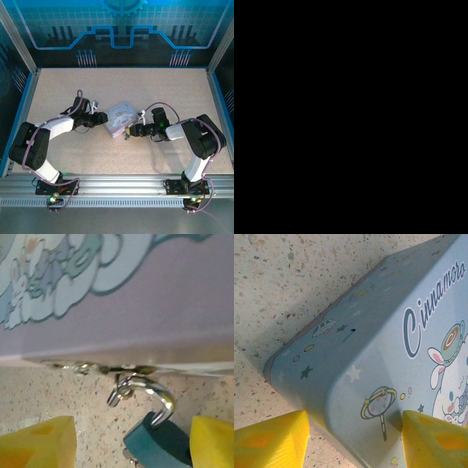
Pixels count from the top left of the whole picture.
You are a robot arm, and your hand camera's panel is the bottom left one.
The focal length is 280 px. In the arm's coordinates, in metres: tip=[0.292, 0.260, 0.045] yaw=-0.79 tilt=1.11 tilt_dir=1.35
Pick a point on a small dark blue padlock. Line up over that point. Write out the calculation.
Small dark blue padlock: at (160, 445)
Going straight down, the gripper lands at: (164, 430)
Offset right in the image ≈ -0.006 m
Offset up in the image ≈ -0.004 m
Image right, in the arm's axes = (cos(yaw), sin(yaw)) = (cos(-0.79), sin(-0.79)) = (0.704, -0.710)
Image up, in the arm's axes = (-sin(yaw), cos(yaw)) = (0.710, 0.704)
Move = offset right · image right + offset up · image up = -0.006 · (0.704, -0.710) + (-0.004) · (0.710, 0.704) = (-0.007, 0.001) m
Target = tip + move = (0.292, 0.260) + (-0.007, 0.001) = (0.285, 0.261) m
Distance to move = √((-0.007)² + 0.001²) = 0.007 m
Lined up before the move (within 0.02 m)? 0.007 < 0.02, so yes
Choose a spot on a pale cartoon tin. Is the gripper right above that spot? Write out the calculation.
Pale cartoon tin: at (185, 256)
Going straight down, the gripper lands at: (164, 430)
Offset right in the image ≈ 0.055 m
Offset up in the image ≈ 0.019 m
Image right, in the arm's axes = (cos(yaw), sin(yaw)) = (cos(-0.79), sin(-0.79)) = (0.704, -0.710)
Image up, in the arm's axes = (-sin(yaw), cos(yaw)) = (0.710, 0.704)
Move = offset right · image right + offset up · image up = 0.055 · (0.704, -0.710) + 0.019 · (0.710, 0.704) = (0.052, -0.026) m
Target = tip + move = (0.292, 0.260) + (0.052, -0.026) = (0.344, 0.234) m
Distance to move = √(0.052² + (-0.026)²) = 0.058 m
Lined up (within 0.02 m)? 0.058 ≥ 0.02, so no
